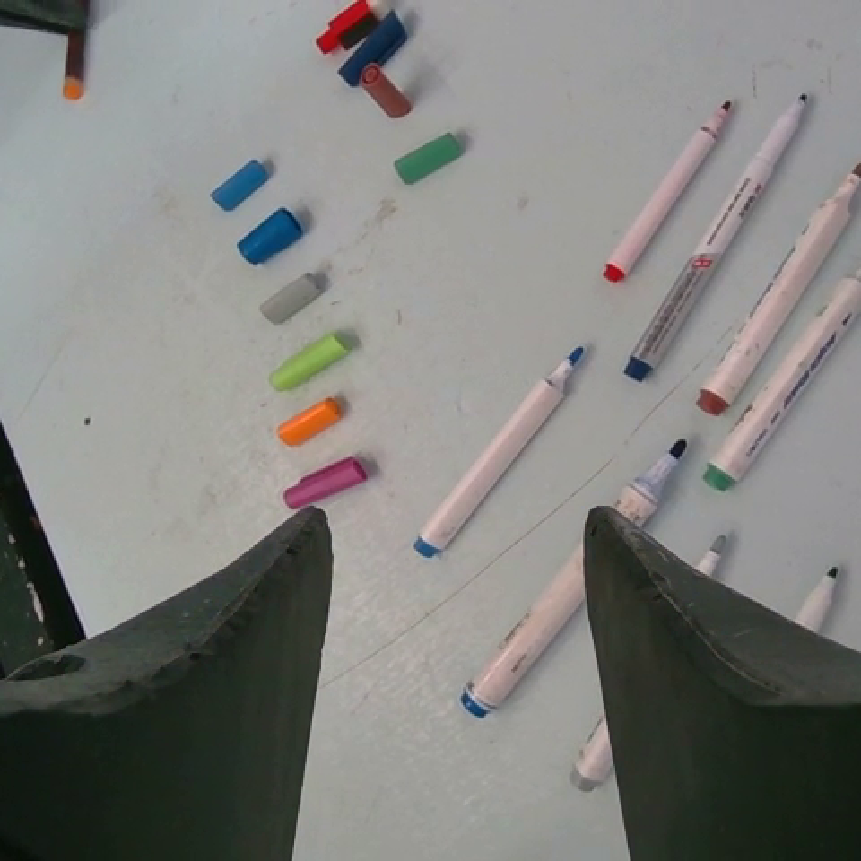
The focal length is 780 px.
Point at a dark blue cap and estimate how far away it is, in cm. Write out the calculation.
Position in the image: (275, 234)
Endpoints: (245, 256), (295, 218)
Size in the image = √((295 − 245)² + (256 − 218)²) = 63 px
Real size ≈ 3.2 cm
Distance = focal length × real size / size in the image = 780 × 3.2 / 63 = 39.6 cm
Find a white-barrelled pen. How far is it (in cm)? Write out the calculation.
Position in the image: (544, 395)
Endpoints: (421, 553), (583, 349)
Size in the image = √((583 − 421)² + (553 − 349)²) = 260 px
Real size ≈ 11.1 cm
Distance = focal length × real size / size in the image = 780 × 11.1 / 260 = 33.3 cm
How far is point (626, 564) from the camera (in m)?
0.111
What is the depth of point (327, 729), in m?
0.350
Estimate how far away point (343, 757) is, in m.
0.345
